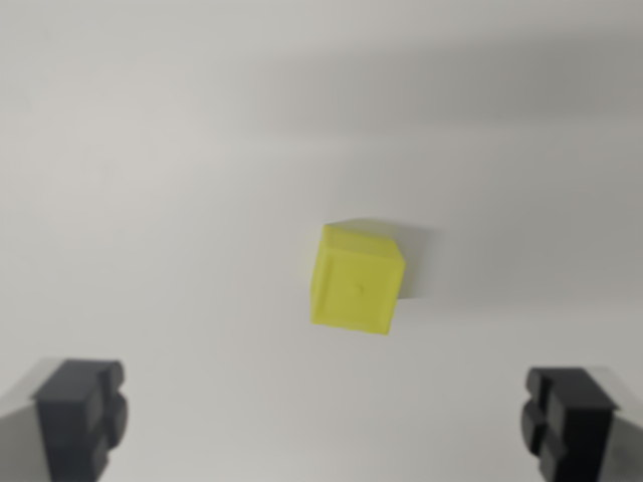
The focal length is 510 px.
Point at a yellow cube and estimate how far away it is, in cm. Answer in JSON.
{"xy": [358, 275], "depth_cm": 33.3}
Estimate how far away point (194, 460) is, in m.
0.432
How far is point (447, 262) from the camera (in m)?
0.385
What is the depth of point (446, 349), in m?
0.407
